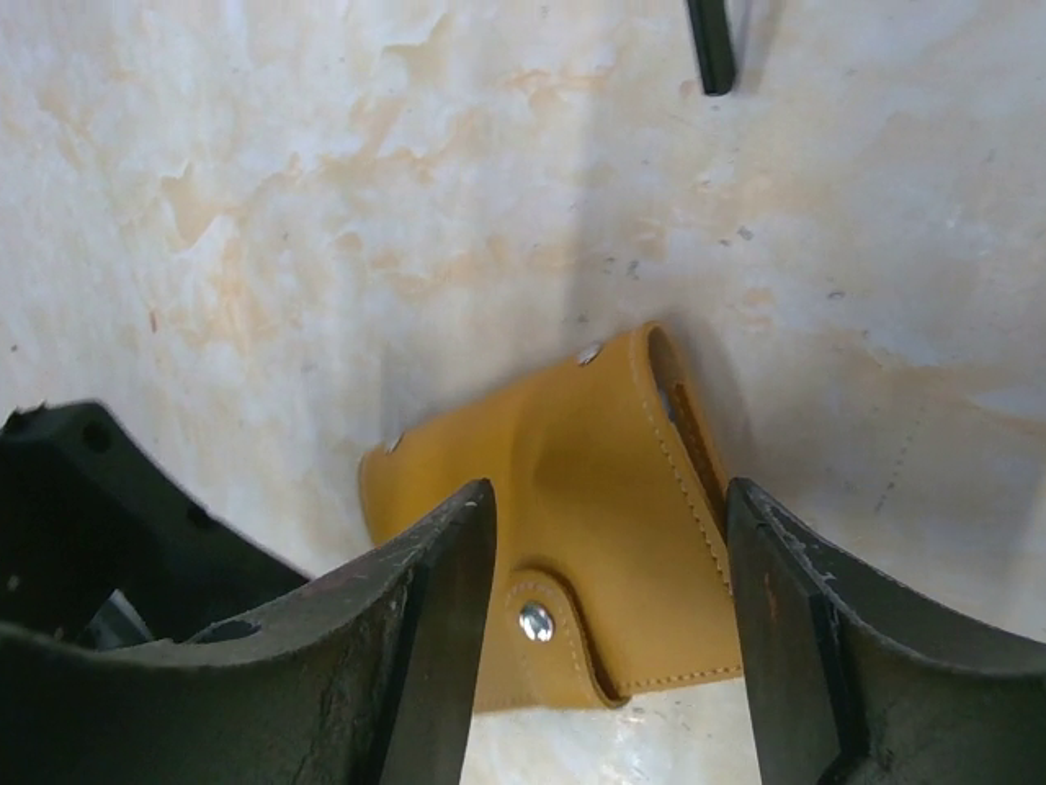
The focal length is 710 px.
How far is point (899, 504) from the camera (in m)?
0.135
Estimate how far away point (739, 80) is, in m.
0.136
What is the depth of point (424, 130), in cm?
18.8
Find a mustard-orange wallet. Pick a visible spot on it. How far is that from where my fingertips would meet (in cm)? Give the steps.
Where the fingertips would meet: pixel (610, 495), depth ~ 14.9 cm
Mustard-orange wallet: pixel (587, 445), depth ~ 15.3 cm
Forward = object depth - fingertip depth = 15.3 - 14.9 = 0.4 cm
Right of the fingertips ~ -0.5 cm
Down from the fingertips ~ -1.0 cm
Straight-line distance = sqrt(forward**2 + right**2 + down**2) = sqrt(0.4**2 + (-0.5)**2 + (-1.0)**2) = 1.2 cm
